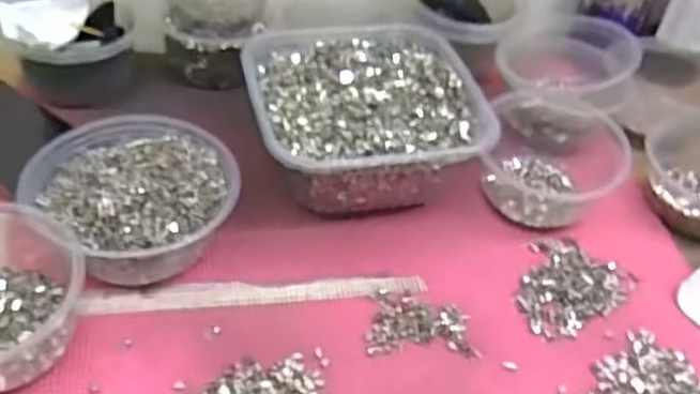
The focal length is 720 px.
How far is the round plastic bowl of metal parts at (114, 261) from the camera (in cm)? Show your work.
Endpoints: (15, 196), (239, 196)
True size ≈ 15.7 cm
Apparent size = 239 - 15 = 224 px
Depth = focal length * true size / apparent size = 720 * 15.7 / 224 = 50.5 cm
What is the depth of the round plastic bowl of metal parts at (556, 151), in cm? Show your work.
Endpoints: (481, 159), (632, 159)
True size ≈ 12.2 cm
Apparent size = 632 - 481 = 151 px
Depth = focal length * true size / apparent size = 720 * 12.2 / 151 = 58.2 cm
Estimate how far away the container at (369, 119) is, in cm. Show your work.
Endpoints: (255, 117), (497, 117)
True size ≈ 19.6 cm
Apparent size = 497 - 255 = 242 px
Depth = focal length * true size / apparent size = 720 * 19.6 / 242 = 58.3 cm
